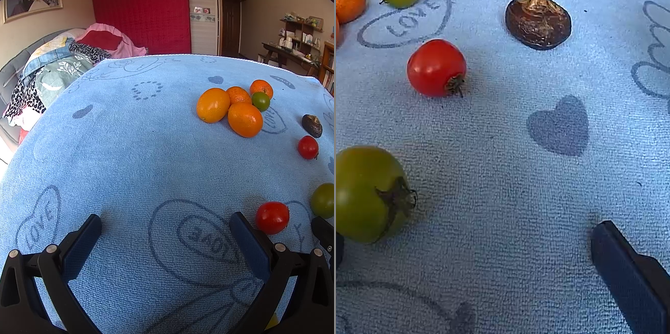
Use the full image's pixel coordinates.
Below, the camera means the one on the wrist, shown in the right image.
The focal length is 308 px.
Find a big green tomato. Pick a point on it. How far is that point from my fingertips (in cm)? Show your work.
Where the fingertips would meet: at (465, 224), depth ≈ 12.9 cm
Big green tomato: at (365, 193), depth ≈ 9.3 cm
Forward = object depth − fingertip depth = 9.3 − 12.9 = -3.6 cm
Right of the fingertips ≈ -3.2 cm
Down from the fingertips ≈ -2.0 cm
Total distance = √(forward² + right² + down²) = √((-3.6)² + (-3.2)² + (-2.0)²) = 5.2 cm
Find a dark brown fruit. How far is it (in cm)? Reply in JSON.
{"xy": [537, 21], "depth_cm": 16.2}
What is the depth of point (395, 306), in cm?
9.7
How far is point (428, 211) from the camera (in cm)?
11.9
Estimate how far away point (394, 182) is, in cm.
9.8
